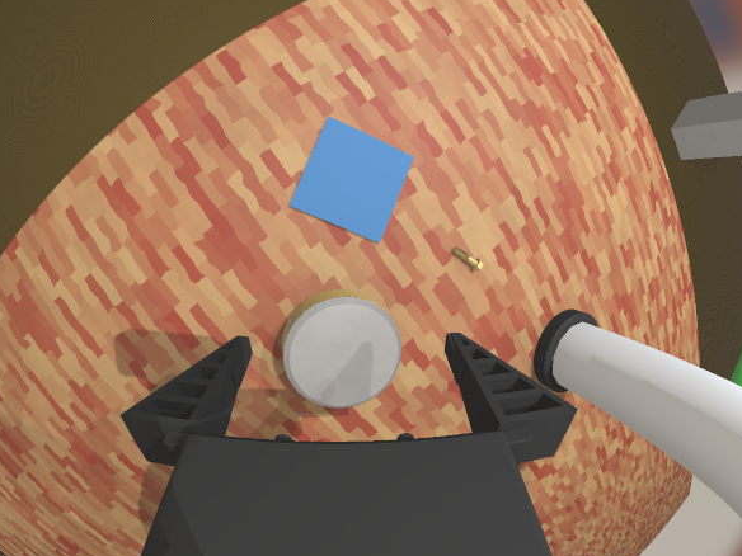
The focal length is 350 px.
Give the lateral move that would center the gripper on the can. Measure in centimeters.
0.6 centimetres left.
Guess how far the bolt is from the lens. Measure in centimeters.
Around 28.4 centimetres.
How far is it, along the gripper's heading, from the fingertips to the can? Measure in centimeters.
Around 6.2 centimetres.
